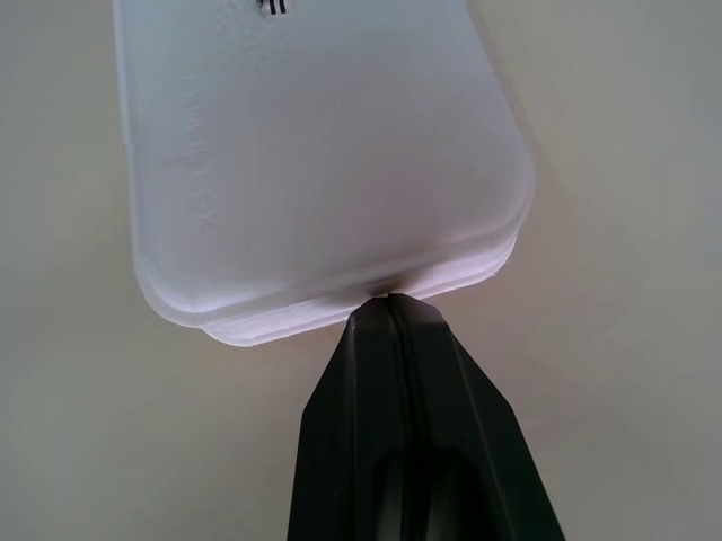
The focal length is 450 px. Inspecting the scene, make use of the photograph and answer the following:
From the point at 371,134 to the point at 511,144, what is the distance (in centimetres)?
3.0

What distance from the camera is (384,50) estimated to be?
0.323 feet

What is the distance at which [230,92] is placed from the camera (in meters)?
0.098

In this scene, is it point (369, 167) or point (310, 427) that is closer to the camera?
point (310, 427)

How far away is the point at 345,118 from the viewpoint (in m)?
0.094

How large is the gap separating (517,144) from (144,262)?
8.2 centimetres

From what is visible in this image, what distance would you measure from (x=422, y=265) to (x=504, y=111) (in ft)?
0.136

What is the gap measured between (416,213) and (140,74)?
7.1 centimetres

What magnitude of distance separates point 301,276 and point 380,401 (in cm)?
3.4

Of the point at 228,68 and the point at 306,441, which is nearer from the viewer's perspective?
the point at 306,441

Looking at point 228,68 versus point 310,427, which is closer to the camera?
point 310,427

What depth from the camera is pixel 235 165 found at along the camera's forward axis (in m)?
0.093

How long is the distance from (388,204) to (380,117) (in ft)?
0.066

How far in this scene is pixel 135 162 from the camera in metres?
0.098

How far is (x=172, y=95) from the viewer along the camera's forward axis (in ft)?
0.325

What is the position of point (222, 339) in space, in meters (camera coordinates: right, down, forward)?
(-0.030, 0.016, 0.101)

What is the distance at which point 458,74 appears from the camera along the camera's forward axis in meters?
0.097

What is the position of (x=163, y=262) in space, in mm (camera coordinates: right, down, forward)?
(-38, -2, 89)

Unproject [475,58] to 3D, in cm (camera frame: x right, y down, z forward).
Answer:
(2.7, -4.8, 10.0)

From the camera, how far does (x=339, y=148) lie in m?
0.092

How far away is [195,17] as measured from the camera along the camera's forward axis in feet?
0.341
